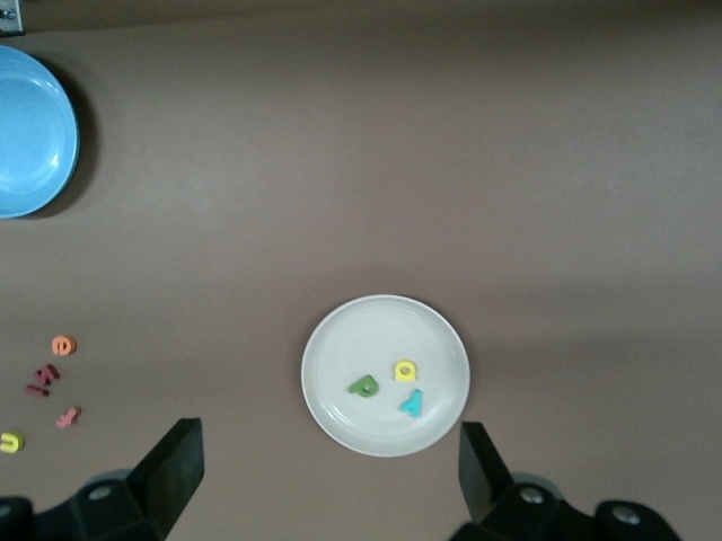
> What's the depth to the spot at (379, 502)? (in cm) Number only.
56.1
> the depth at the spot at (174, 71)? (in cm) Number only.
51.9
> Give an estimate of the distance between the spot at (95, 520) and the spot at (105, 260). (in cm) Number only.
53.0
